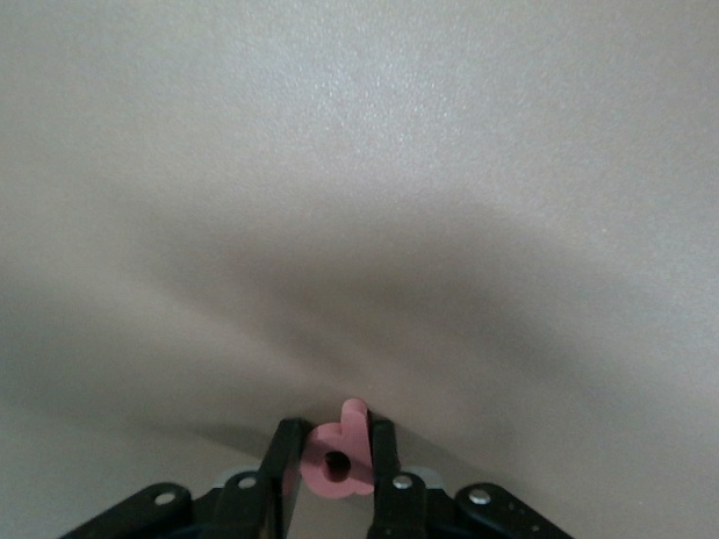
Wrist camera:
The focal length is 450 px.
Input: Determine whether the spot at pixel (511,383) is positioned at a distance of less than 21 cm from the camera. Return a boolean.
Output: True
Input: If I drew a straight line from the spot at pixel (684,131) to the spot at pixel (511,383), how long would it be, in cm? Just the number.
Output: 9.4
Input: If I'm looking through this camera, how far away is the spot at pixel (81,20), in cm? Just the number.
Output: 13.6
